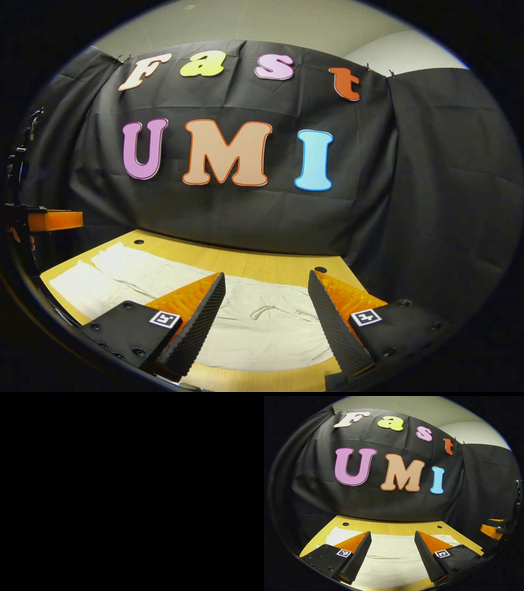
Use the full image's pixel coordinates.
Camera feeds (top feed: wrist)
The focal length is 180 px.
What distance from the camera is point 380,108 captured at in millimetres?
604

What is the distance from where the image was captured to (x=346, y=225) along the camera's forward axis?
0.69 m

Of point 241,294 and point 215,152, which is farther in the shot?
point 215,152

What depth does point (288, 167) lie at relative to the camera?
0.66m

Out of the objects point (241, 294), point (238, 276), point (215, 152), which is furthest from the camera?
point (215, 152)

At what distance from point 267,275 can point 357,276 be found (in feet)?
1.88

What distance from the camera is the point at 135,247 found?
567mm

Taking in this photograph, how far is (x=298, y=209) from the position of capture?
0.69 m

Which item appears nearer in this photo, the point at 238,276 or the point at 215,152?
the point at 238,276

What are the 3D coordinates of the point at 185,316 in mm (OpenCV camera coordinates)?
(-45, 79, 70)

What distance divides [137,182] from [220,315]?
2.327ft

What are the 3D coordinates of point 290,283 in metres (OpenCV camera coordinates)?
(0.092, 0.330, 0.508)

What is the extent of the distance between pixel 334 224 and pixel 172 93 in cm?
97.0

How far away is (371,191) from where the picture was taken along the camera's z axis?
0.66 metres

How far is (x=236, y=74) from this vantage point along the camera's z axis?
575mm

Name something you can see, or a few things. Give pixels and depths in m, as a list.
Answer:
- trousers (244, 322): 0.322 m
- drawstring (265, 311): 0.368 m

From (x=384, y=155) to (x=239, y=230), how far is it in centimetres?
76.9

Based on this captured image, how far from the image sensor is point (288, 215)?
69.2 centimetres
